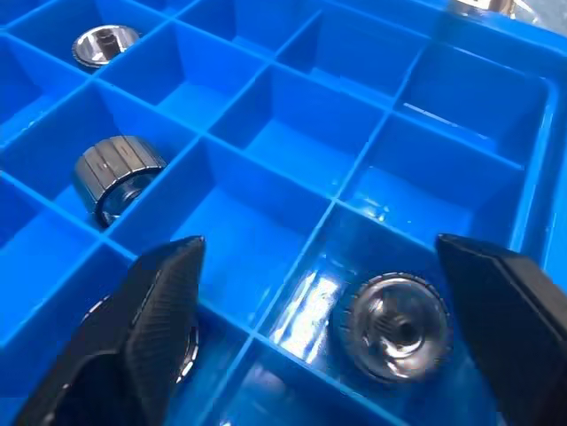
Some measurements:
> The spot at <503, 272> is it farther from camera than the spot at <559, 141>? Write 1 for yes and 0 for no.
0
> Is the roller located at <393, 323> nearer than 17 centimetres to the camera or not? Write 1 for yes and 0 for no.
1
> Estimate the camera's range to the spot at <154, 299>.
6.7 centimetres
> Which sits further from the lens, the spot at <500, 63> or the spot at <513, 276>?
the spot at <500, 63>
> If I'm looking through this camera, how far away is the spot at <555, 103>?
13.7 centimetres
> Give an estimate of the distance between the spot at <22, 283> and the roller located at <393, 323>.
13.6 centimetres
